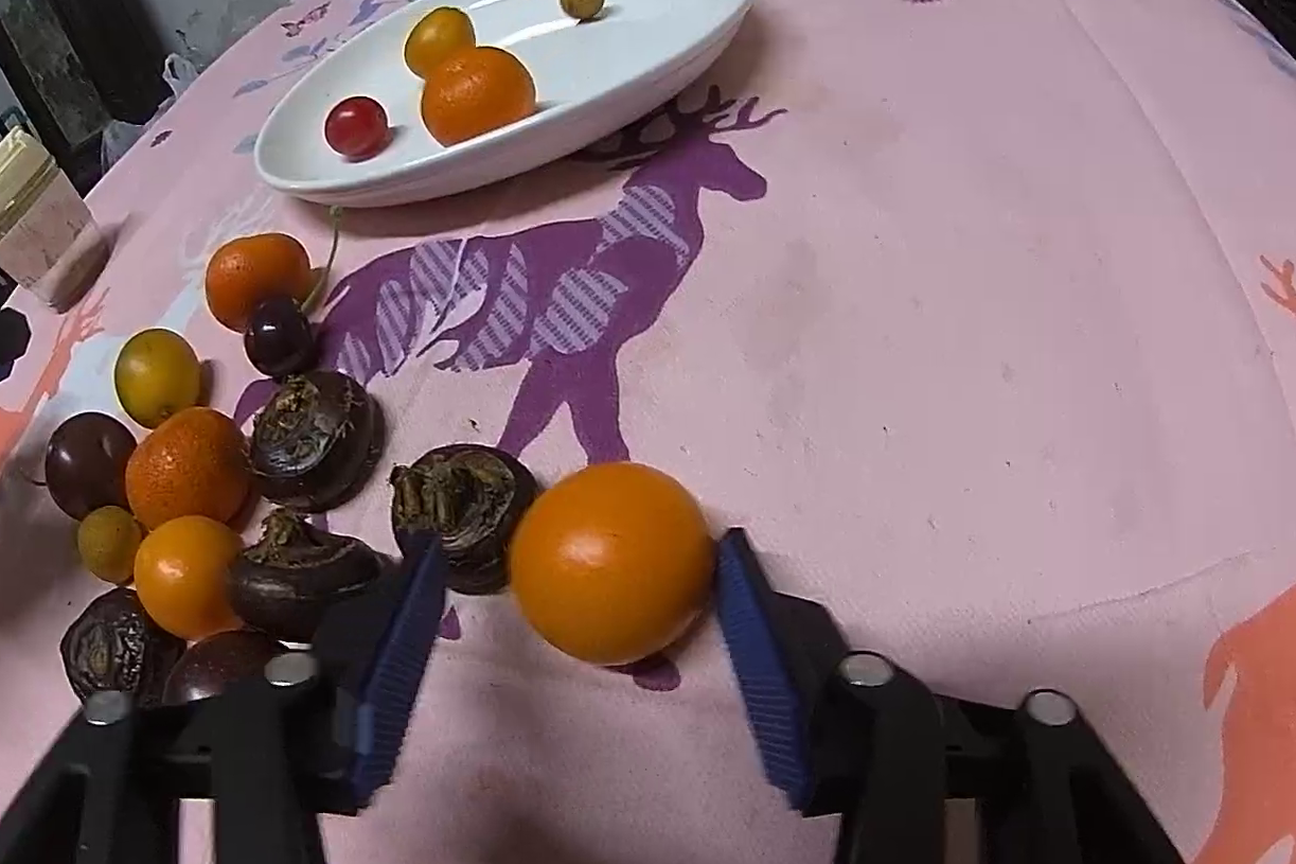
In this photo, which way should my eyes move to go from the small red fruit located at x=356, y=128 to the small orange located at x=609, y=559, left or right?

Right

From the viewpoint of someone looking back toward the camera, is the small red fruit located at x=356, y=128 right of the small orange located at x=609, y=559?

Yes

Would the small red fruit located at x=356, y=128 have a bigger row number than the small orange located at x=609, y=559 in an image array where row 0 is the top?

No

